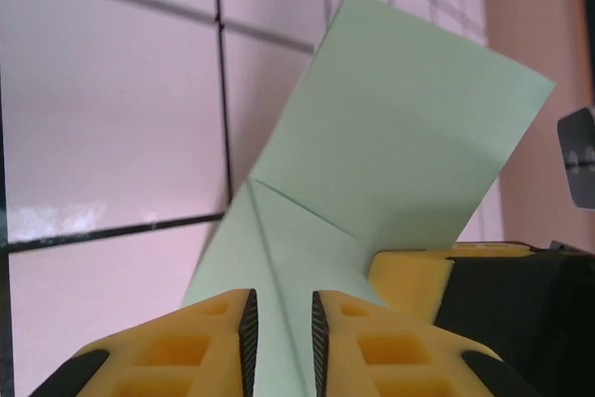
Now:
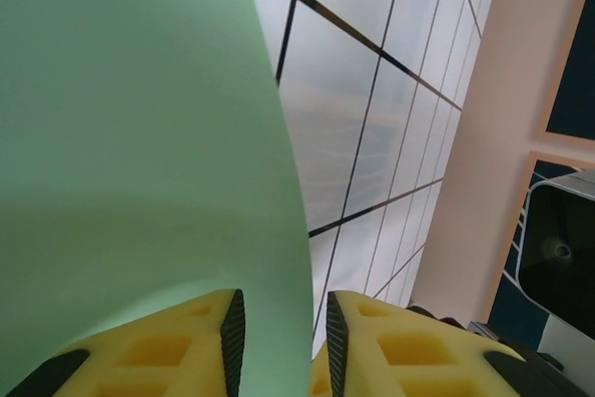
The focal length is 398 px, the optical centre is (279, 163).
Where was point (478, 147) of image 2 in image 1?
[532, 202]
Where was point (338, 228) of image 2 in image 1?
hidden
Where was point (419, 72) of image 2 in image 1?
hidden
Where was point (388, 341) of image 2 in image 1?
on the gripper
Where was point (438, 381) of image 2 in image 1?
on the gripper
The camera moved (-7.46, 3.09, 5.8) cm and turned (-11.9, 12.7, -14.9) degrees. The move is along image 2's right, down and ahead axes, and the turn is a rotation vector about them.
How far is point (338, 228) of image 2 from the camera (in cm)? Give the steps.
Same point in image 1: hidden, so can't triangulate
Depth ≈ 23.7 cm
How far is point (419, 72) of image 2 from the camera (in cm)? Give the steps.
Same point in image 1: hidden, so can't triangulate
Depth ≈ 30.4 cm
